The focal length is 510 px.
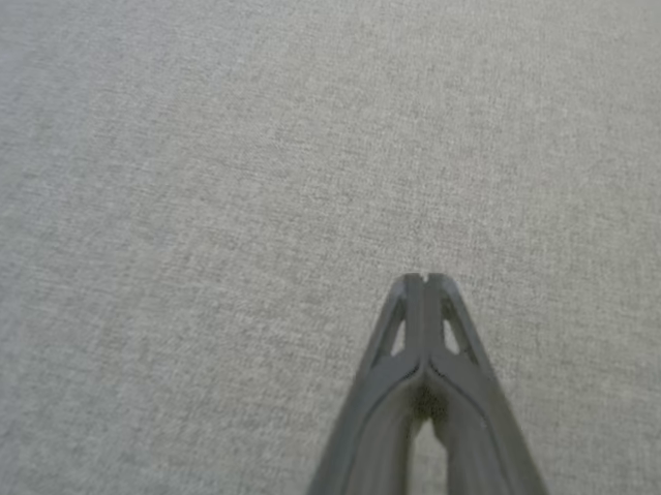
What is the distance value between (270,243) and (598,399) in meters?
0.10

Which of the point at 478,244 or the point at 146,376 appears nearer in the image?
the point at 146,376

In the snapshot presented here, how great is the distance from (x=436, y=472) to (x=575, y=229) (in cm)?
8.9

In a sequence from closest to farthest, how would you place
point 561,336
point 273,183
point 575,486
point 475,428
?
point 475,428 < point 575,486 < point 561,336 < point 273,183

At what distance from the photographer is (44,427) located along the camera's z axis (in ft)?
0.40

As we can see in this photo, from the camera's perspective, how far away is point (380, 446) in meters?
0.07

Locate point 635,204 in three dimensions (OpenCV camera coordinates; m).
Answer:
(0.105, -0.015, 0.159)

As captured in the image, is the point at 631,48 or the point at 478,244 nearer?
the point at 478,244

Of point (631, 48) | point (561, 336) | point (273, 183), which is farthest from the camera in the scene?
point (631, 48)

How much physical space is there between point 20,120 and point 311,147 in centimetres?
9.4

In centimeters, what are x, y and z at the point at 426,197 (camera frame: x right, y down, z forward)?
(3.1, -1.6, 15.9)

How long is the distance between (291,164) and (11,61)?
4.58 inches

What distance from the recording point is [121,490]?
11.5 cm

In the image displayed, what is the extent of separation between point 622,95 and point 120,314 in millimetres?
203

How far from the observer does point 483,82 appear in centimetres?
19.8

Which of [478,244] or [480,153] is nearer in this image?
[478,244]

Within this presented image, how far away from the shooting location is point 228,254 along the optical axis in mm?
147

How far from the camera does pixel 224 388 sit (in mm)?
126

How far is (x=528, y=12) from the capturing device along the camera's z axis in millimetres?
241

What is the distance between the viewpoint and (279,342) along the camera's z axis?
132 millimetres

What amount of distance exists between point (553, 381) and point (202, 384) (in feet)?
0.29

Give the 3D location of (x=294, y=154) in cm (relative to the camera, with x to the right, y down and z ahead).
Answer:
(-1.1, -3.1, 17.0)

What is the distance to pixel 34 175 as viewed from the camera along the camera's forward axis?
0.17 meters
